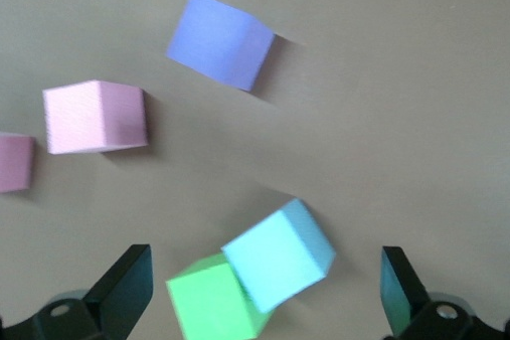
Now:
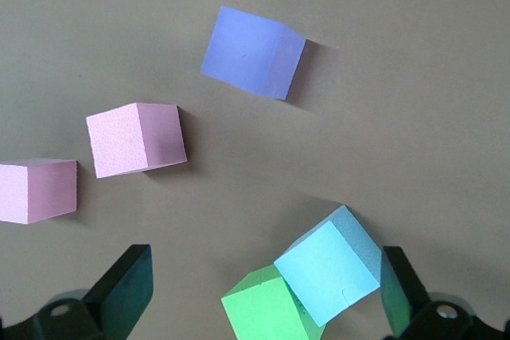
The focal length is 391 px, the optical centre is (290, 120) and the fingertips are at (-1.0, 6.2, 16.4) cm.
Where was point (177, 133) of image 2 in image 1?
[138, 115]
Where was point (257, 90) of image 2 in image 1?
[221, 78]
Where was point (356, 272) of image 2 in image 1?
[303, 262]
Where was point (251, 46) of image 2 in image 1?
[219, 35]
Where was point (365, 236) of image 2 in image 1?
[315, 229]
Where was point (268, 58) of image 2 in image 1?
[234, 48]
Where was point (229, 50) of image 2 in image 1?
[197, 37]
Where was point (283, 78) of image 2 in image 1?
[248, 70]
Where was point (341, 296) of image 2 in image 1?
[286, 285]
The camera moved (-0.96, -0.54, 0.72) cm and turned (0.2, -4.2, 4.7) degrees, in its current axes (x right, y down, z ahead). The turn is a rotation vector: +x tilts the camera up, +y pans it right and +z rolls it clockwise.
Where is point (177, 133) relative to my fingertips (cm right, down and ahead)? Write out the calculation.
In image 1: (138, 115)
Lens distortion: small
Corrected for the turn = (138, 115) rotated by (-0.2, 4.2, -4.7) degrees = (170, 127)
Parallax in x = 170 - 177 = -7 px, too small to triangulate
Depth ~ 39.8 cm
Right of the camera = (x - centre x) * depth / focal length = (177 - 290) * 39.8 / 391 = -11.5 cm
Down from the camera = (y - centre y) * depth / focal length = (133 - 120) * 39.8 / 391 = 1.3 cm
Offset = (right, down, depth) - fingertips = (-11.5, 1.3, 39.8) - (-1.0, 6.2, 16.4) = (-10.5, -4.9, 23.4) cm
Would closing now pinch that exact spot? no
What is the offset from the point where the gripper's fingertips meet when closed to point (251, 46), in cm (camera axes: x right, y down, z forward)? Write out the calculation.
In image 1: (219, 35)
Lens distortion: small
Corrected for the turn = (219, 35) rotated by (-0.2, 4.2, -4.7) degrees = (242, 42)
Parallax in x = 242 - 251 = -9 px, too small to triangulate
Depth ~ 31.4 cm
Right of the camera = (x - centre x) * depth / focal length = (251 - 290) * 31.4 / 391 = -3.1 cm
Down from the camera = (y - centre y) * depth / focal length = (46 - 120) * 31.4 / 391 = -5.9 cm
Offset = (right, down, depth) - fingertips = (-3.1, -5.9, 31.4) - (-1.0, 6.2, 16.4) = (-2.1, -12.1, 15.0) cm
Would closing now pinch that exact spot? no
